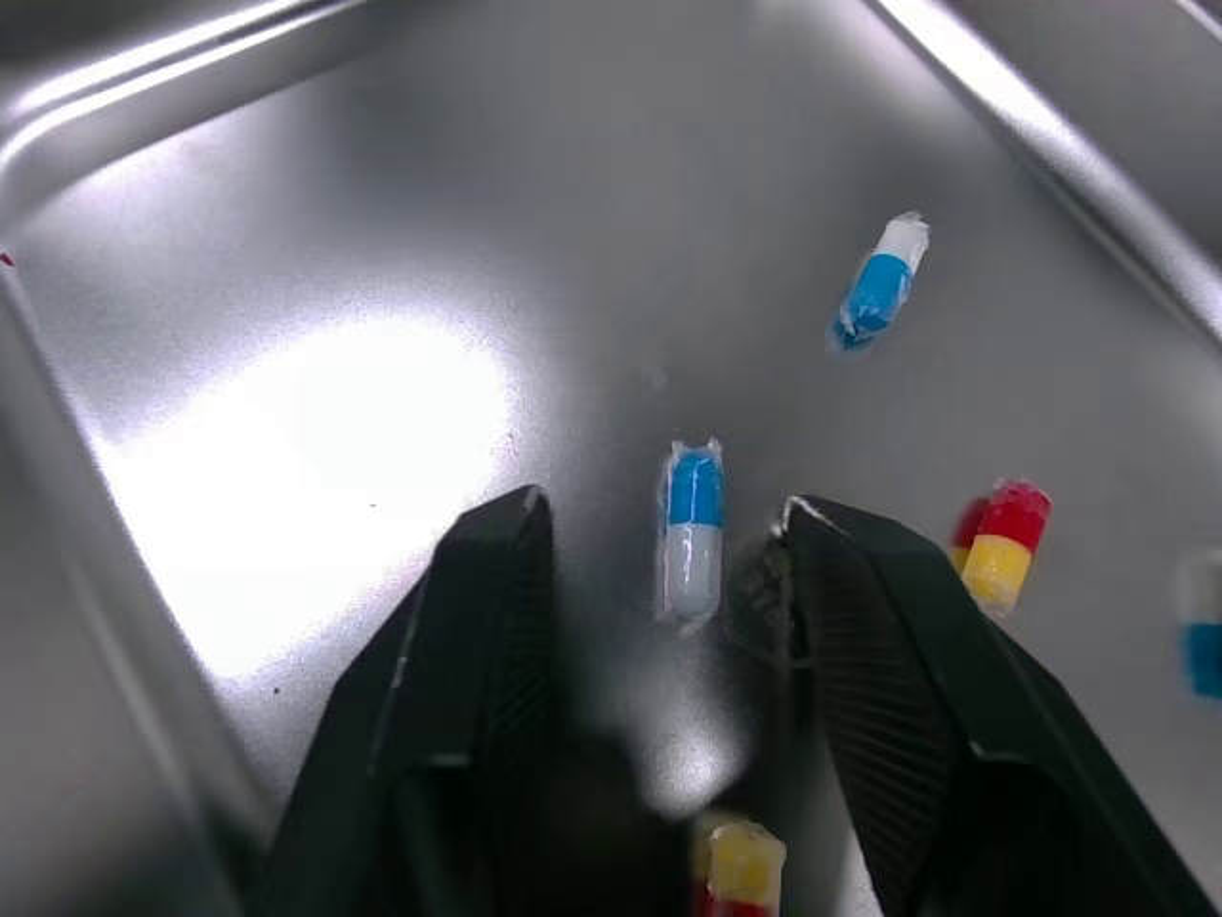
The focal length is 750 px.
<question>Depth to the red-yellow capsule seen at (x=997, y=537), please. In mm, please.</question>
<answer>It's 112 mm away.</answer>
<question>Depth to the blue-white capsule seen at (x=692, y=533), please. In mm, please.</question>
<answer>It's 106 mm away.</answer>
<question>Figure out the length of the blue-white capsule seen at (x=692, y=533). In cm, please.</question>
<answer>Roughly 2.6 cm at its longest.</answer>
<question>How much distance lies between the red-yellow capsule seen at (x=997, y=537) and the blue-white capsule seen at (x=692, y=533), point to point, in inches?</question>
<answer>roughly 1.9 in</answer>
